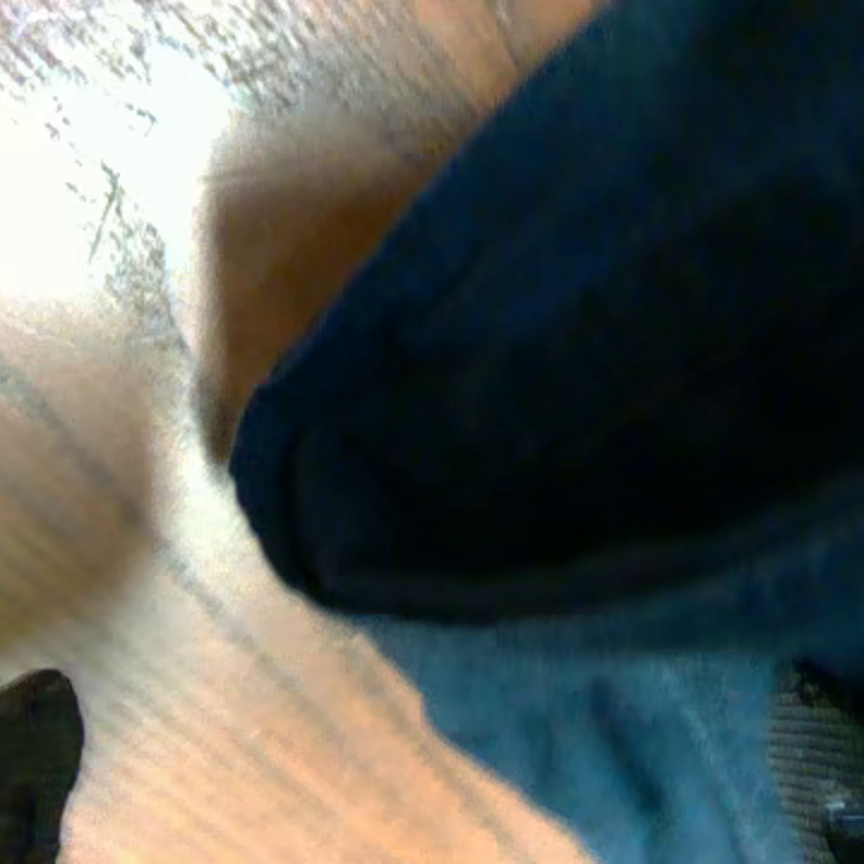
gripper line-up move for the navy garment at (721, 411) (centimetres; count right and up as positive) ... (4.1, 2.9)
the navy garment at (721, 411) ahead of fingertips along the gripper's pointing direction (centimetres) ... 2.5
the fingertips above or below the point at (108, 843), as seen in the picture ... above
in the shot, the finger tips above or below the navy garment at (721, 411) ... below
